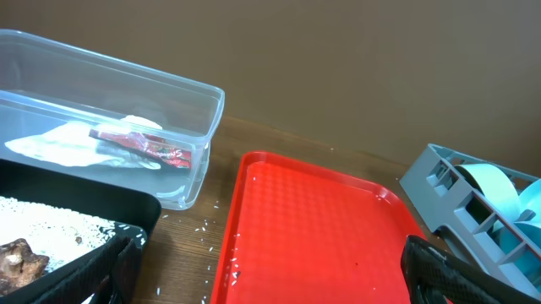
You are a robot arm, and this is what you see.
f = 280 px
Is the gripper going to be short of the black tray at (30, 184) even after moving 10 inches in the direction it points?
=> no
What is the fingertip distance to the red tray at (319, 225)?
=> around 12.2 inches
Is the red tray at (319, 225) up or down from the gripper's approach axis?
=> down
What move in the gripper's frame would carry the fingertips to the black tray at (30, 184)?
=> 9.4 inches to the left; 3.0 inches down; 6.2 inches forward
